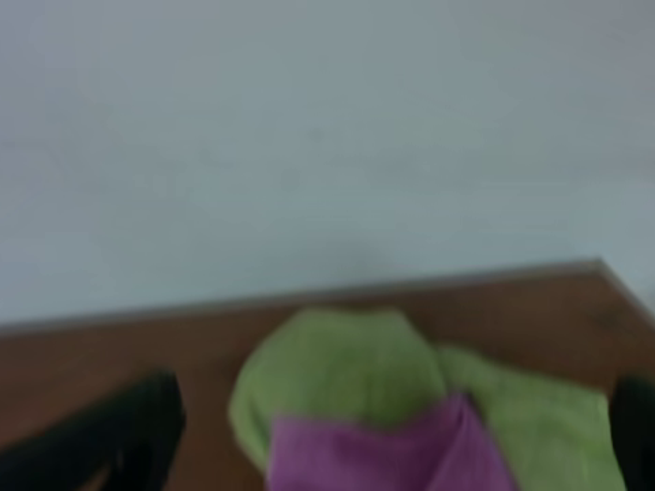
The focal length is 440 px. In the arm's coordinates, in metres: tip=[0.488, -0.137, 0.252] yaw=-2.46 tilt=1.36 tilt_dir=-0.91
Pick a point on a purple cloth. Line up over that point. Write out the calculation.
Purple cloth: pixel (438, 456)
Spot straight below the gripper: below the picture
Gap right in the picture ≈ 0.050 m
Gap up in the picture ≈ 0.097 m
Picture right, in the arm's axes = (cos(yaw), sin(yaw)) = (cos(-2.46), sin(-2.46)) = (-0.777, -0.630)
Picture up, in the arm's axes = (-sin(yaw), cos(yaw)) = (0.630, -0.777)
Move = gap right × picture right + gap up × picture up = 0.050 × (-0.777, -0.630) + 0.097 × (0.630, -0.777) = (0.022, -0.107) m
Target = tip + move = (0.488, -0.137) + (0.022, -0.107) = (0.510, -0.244) m
Distance to move = √(0.022² + (-0.107)²) = 0.109 m
Already lined up (within 0.02 m)? 0.109 ≥ 0.02, so no
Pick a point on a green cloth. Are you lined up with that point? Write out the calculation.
Green cloth: pixel (344, 366)
Spot straight below the gripper: below the picture
Gap right in the picture ≈ -0.018 m
Gap up in the picture ≈ 0.167 m
Picture right, in the arm's axes = (cos(yaw), sin(yaw)) = (cos(-2.46), sin(-2.46)) = (-0.777, -0.630)
Picture up, in the arm's axes = (-sin(yaw), cos(yaw)) = (0.630, -0.777)
Move = gap right × picture right + gap up × picture up = -0.018 × (-0.777, -0.630) + 0.167 × (0.630, -0.777) = (0.119, -0.118) m
Target = tip + move = (0.488, -0.137) + (0.119, -0.118) = (0.607, -0.255) m
Distance to move = √(0.119² + (-0.118)²) = 0.168 m
Lined up (within 0.02 m)? 0.168 ≥ 0.02, so no
